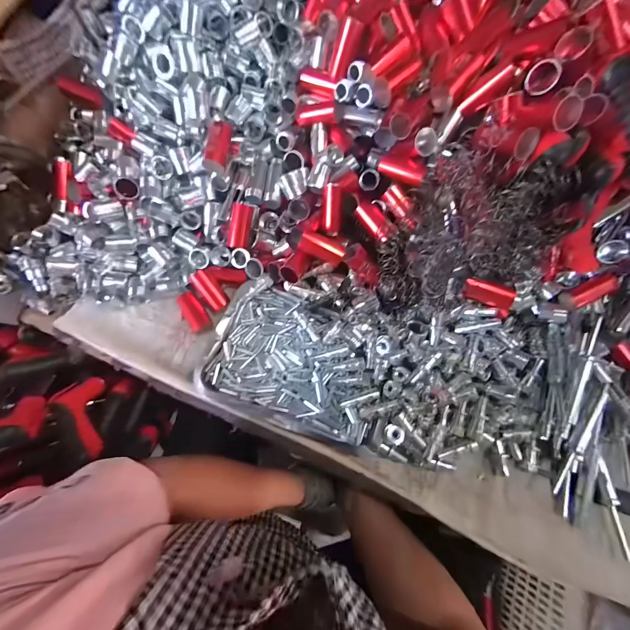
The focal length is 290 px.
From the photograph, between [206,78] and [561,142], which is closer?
[561,142]

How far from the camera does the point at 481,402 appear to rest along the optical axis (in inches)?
14.28

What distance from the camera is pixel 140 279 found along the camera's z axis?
441mm

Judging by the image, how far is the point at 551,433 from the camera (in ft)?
1.21

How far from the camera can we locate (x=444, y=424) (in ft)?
1.24

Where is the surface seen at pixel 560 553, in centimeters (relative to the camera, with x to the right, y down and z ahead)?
(30.6, 29.7, 36.5)

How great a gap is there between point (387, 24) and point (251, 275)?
373 millimetres

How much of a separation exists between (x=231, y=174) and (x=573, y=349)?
53.7 cm

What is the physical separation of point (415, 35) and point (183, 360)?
0.55m

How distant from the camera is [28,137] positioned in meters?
0.47

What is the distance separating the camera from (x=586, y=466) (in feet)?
1.22

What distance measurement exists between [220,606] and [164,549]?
0.198ft

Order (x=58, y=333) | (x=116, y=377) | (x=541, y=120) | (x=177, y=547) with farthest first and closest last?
(x=116, y=377), (x=58, y=333), (x=541, y=120), (x=177, y=547)

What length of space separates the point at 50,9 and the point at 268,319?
67.7cm

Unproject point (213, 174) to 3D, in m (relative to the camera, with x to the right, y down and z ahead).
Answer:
(-0.146, -0.204, 0.423)

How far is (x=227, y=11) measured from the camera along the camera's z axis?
402 millimetres

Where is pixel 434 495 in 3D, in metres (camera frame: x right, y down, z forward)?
(0.151, 0.228, 0.369)

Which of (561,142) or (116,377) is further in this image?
(116,377)

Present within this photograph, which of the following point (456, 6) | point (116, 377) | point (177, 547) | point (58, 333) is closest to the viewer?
point (177, 547)

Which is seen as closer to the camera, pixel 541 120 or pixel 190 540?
pixel 190 540

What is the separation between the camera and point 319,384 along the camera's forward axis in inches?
15.57

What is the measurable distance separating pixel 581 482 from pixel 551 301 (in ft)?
0.80

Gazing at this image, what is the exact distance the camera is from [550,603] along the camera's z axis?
0.65m
